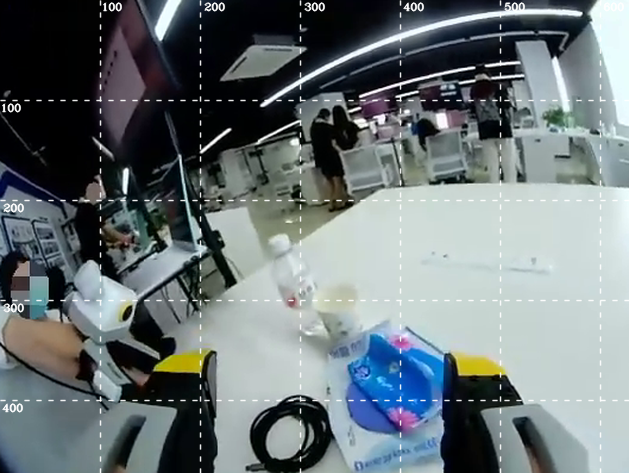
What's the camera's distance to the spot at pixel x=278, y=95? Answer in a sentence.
The depth is 185.3 inches.

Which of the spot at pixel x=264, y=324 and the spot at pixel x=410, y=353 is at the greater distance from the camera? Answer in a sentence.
The spot at pixel x=264, y=324 sits farther back.

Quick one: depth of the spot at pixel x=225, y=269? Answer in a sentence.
I'd say 31.2 inches.

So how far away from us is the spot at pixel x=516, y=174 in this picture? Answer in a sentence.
The camera is 83.6 inches from the spot at pixel x=516, y=174.

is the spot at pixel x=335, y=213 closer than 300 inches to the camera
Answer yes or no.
Yes

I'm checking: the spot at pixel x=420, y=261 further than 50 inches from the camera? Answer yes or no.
No

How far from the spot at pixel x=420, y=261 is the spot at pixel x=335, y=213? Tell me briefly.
Best guess: 131.7 inches.

